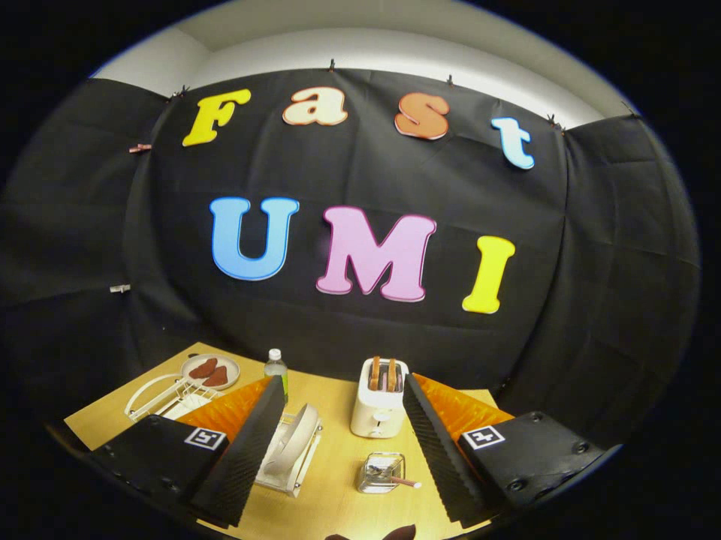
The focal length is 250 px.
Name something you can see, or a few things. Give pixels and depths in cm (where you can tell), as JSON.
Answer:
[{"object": "white toaster", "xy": [378, 405], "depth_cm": 42.9}, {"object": "clear basket", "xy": [380, 472]}, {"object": "wooden desk", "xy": [335, 502]}, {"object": "small dish rack", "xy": [294, 475]}, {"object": "wire rack", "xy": [166, 397]}, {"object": "white plate", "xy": [295, 439]}]

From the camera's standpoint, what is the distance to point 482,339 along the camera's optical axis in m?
0.80

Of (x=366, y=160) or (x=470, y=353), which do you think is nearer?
(x=366, y=160)

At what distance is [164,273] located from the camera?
0.76 metres

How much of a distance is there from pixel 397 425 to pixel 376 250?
0.55 metres

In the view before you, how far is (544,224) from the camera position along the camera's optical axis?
29.12 inches

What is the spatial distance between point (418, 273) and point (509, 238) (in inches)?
14.63

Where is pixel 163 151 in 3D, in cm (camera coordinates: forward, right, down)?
(67.7, -84.0, -60.9)

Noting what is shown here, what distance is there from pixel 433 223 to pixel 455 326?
0.40m

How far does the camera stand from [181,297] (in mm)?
779

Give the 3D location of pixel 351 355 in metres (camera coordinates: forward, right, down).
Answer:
(0.787, -0.027, 0.330)

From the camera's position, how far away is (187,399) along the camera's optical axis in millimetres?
432

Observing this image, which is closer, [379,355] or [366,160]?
[366,160]

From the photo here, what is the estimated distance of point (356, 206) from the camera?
0.72 m

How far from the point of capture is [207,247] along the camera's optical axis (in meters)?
0.74

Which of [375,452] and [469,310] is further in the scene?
[469,310]

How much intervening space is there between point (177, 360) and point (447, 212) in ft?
3.45

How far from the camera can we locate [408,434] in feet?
1.55
